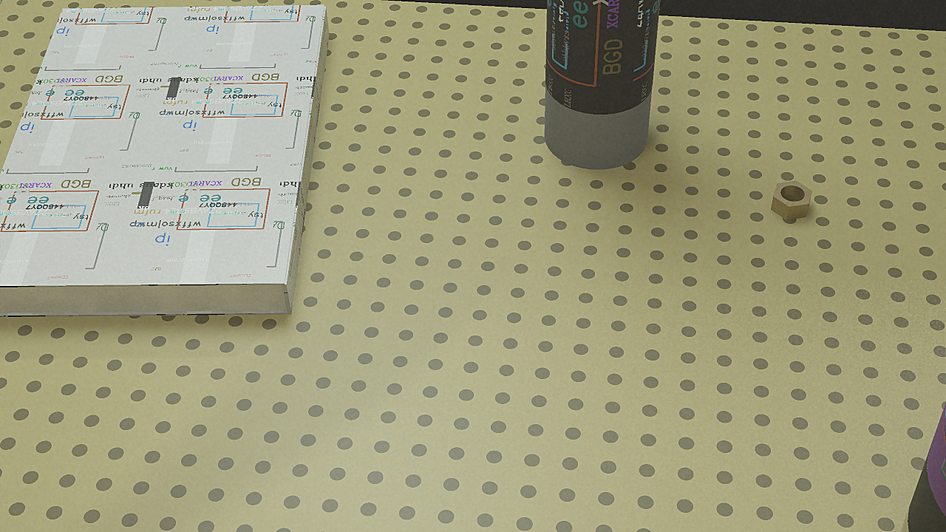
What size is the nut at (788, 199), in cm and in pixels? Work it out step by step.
Physical span ≈ 1.9 cm
Edge pixels: (773, 196), (808, 203)
Span in pixels = √((808 − 773)² + (203 − 196)²) = 36 px
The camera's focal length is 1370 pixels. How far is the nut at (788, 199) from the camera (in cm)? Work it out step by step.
Depth = focal length × physical span ÷ span in pixels = 1370 × 1.9 ÷ 36 = 72.3 cm
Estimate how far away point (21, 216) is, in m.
0.726
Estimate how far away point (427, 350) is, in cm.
68.4
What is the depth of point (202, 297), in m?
0.698
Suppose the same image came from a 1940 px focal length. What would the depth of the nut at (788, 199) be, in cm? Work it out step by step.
Depth = focal length × physical span ÷ span in pixels = 1940 × 1.9 ÷ 36 = 102.4 cm
